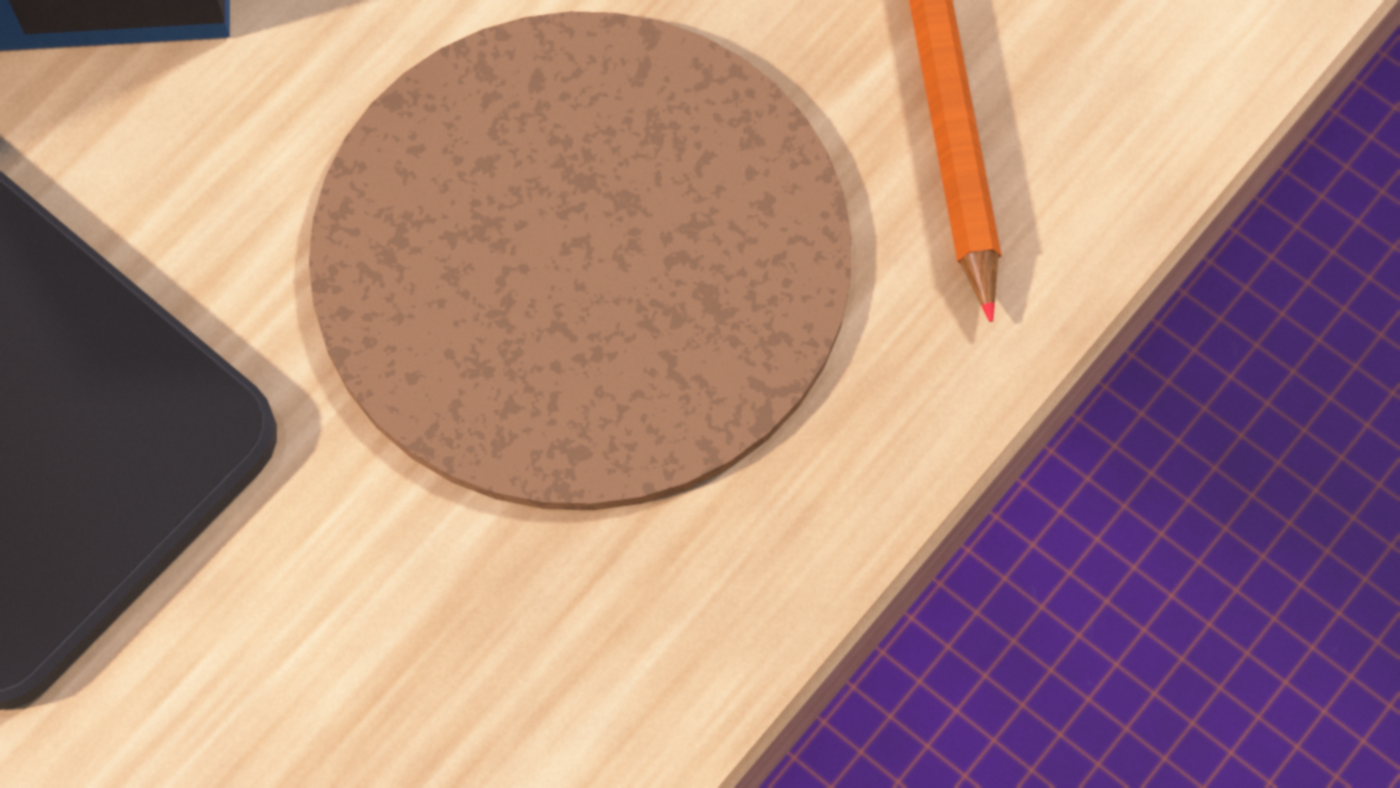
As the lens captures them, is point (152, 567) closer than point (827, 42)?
Yes

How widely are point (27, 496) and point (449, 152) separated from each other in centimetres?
10.5

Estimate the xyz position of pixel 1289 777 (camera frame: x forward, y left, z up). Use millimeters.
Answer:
(1327, -302, -196)

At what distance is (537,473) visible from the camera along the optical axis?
1.585ft

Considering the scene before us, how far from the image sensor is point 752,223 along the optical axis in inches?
19.78

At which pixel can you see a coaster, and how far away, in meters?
(580, 260), 0.499 meters

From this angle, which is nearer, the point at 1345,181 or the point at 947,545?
the point at 947,545

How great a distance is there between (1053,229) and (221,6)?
0.556 feet

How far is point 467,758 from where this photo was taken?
46.7cm

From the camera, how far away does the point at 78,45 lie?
1.705ft

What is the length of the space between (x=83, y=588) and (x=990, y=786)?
0.909 m

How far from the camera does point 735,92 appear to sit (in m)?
0.513

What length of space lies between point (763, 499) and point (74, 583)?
5.01 inches

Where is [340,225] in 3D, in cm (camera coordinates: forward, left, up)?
(50.2, 7.0, 3.3)

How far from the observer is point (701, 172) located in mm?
507

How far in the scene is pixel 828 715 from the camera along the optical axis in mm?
1339

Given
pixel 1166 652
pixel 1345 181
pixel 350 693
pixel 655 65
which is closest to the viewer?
pixel 350 693

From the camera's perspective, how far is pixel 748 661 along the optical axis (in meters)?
0.474
